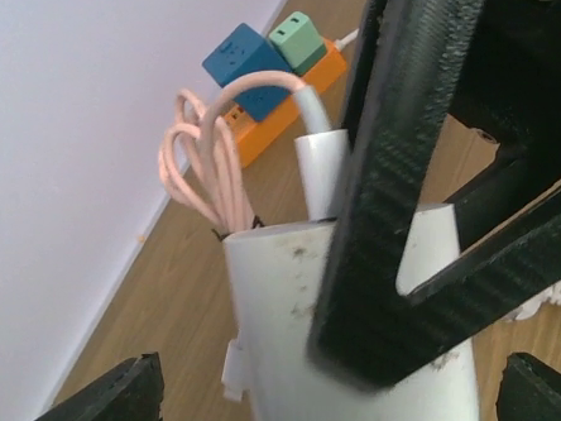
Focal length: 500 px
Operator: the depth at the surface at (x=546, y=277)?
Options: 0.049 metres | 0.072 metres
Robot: 0.072 metres
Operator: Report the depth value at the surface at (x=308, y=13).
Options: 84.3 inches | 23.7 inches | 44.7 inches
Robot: 23.7 inches
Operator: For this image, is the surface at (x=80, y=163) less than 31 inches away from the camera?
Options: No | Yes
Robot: Yes
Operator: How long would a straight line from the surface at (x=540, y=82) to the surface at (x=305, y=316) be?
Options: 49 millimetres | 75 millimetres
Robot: 75 millimetres
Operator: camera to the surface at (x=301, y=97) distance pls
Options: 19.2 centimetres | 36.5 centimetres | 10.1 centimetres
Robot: 10.1 centimetres
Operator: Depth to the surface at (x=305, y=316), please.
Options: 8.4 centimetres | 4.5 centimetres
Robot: 8.4 centimetres
